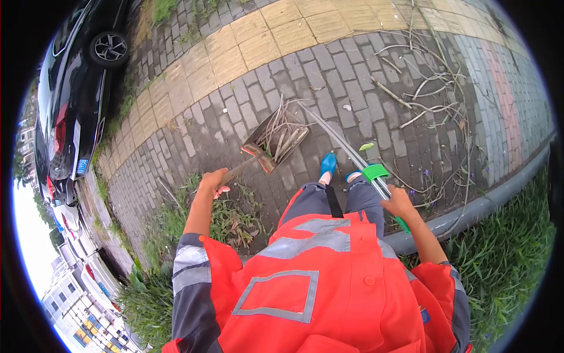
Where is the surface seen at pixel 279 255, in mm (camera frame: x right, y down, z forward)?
(-13, 129, 299)

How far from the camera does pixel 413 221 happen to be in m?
0.364

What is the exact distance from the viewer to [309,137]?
3.736 feet

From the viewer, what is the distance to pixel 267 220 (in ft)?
4.596

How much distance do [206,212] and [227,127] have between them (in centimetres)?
98.5

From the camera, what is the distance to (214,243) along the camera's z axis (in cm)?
35.8

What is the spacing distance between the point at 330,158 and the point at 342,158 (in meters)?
0.087

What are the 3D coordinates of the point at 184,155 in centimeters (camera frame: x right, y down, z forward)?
(-90.3, -23.3, 138.8)

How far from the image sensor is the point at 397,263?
22.9 centimetres

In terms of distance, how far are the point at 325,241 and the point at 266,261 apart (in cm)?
10.4

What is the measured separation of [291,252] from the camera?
30.8 centimetres

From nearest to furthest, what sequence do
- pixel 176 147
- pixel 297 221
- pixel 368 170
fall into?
pixel 297 221 < pixel 368 170 < pixel 176 147

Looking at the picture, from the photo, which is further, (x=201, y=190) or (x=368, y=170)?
(x=368, y=170)

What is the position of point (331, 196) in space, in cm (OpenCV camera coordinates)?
(13.8, 4.4, 55.1)

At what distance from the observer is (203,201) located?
1.290 feet

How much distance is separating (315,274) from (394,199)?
0.351 metres

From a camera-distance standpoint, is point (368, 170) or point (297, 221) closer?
point (297, 221)

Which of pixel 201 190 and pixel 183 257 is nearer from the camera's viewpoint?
pixel 183 257

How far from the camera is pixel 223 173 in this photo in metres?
0.487

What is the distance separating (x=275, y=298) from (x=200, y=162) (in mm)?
1417

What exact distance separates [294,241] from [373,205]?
419mm

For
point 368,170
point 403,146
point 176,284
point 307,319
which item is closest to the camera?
point 307,319

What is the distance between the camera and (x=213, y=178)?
447 mm
